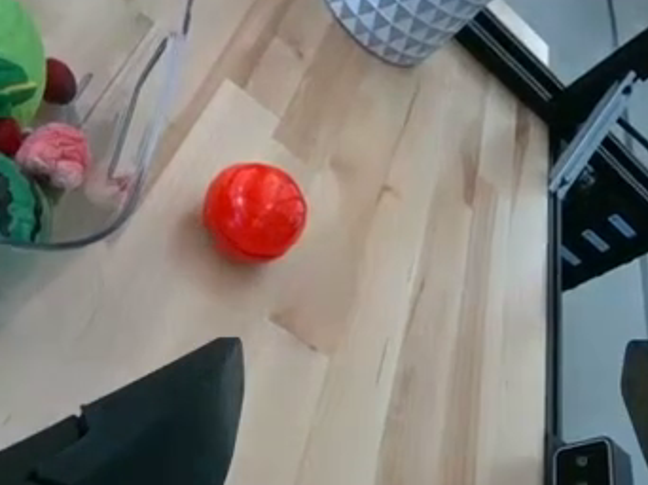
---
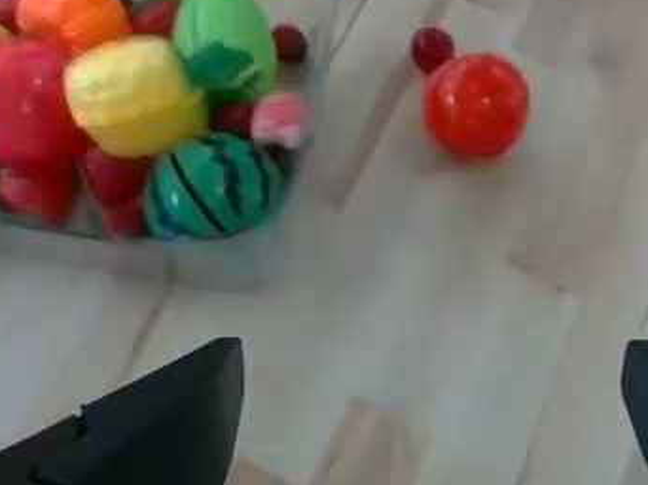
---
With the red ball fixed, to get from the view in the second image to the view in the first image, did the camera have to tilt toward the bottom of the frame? no
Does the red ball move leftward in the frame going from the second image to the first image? yes
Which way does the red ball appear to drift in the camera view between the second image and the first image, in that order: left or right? left
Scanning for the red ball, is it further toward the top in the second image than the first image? yes
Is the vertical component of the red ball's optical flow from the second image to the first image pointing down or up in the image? down
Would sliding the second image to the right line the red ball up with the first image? no
